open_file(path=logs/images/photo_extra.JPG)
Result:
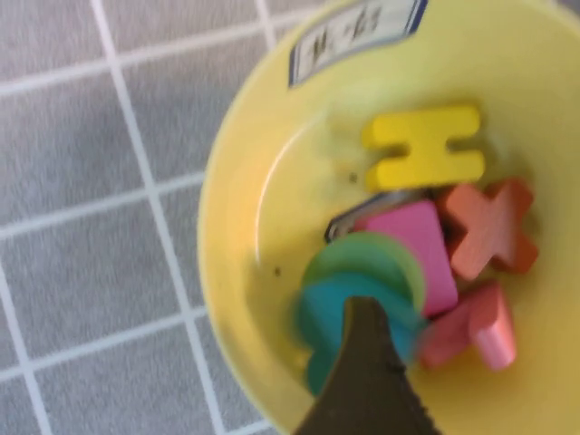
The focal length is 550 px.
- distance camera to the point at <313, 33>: 12.5 centimetres
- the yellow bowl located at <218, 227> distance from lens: 13.1 centimetres
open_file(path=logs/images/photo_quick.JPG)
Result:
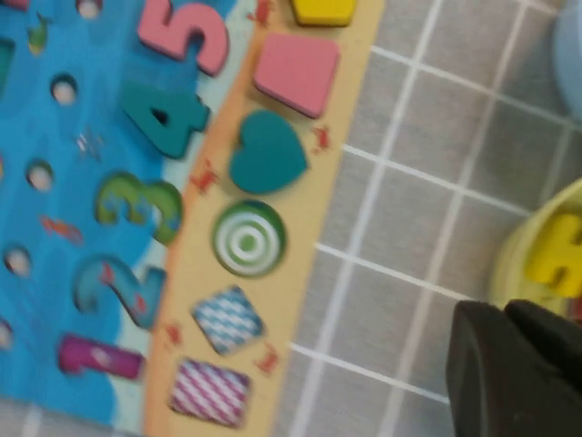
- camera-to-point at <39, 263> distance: 25.4 centimetres
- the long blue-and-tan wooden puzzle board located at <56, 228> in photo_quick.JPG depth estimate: 25.3 centimetres
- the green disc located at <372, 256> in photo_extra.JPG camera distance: 14.8 centimetres
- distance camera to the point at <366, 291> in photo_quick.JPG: 25.9 centimetres
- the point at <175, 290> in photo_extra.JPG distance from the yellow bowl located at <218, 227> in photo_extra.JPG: 4.3 centimetres
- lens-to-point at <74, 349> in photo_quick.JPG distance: 25.4 centimetres
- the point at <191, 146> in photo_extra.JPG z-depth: 16.7 centimetres
